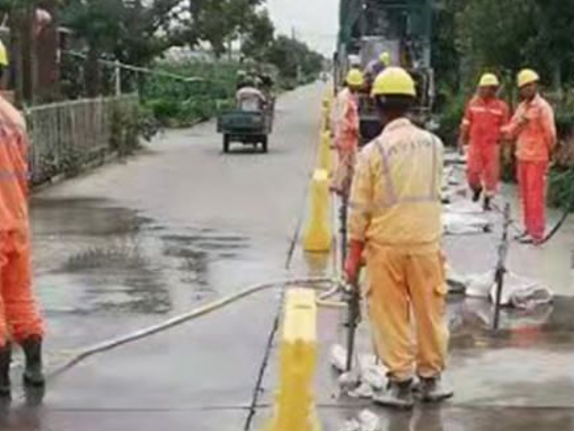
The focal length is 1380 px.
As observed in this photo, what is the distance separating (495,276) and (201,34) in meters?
35.8

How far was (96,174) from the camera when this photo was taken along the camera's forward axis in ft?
77.6

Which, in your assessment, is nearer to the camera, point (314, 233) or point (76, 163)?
point (314, 233)

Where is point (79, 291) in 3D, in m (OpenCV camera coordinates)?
(-1.67, 0.61, 11.23)

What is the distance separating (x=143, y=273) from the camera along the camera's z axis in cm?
1218

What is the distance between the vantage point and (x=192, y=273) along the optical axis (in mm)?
12190

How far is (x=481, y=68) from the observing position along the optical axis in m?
28.4

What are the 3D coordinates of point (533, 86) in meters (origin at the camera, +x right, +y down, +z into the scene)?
(2.58, -1.35, 14.32)

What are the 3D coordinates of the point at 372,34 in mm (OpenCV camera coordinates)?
(2109, -4465, 34059)

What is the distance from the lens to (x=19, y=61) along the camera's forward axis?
25.8 meters

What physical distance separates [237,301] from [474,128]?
7.70 metres

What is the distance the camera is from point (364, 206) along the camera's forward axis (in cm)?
733

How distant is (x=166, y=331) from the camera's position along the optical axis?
949 cm

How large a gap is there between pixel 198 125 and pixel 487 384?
38482 mm

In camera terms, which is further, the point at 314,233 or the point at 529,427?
the point at 314,233

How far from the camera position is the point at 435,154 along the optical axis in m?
7.38

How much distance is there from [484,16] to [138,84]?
65.1 ft

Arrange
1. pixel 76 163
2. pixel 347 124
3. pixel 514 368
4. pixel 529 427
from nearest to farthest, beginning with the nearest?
pixel 529 427
pixel 514 368
pixel 347 124
pixel 76 163

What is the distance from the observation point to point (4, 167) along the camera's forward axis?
24.3ft

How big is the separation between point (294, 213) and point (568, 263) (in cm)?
529

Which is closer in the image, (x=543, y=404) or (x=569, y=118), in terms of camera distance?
(x=543, y=404)

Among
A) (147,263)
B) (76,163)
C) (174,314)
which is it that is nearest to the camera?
(174,314)

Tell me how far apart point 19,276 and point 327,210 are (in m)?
7.36
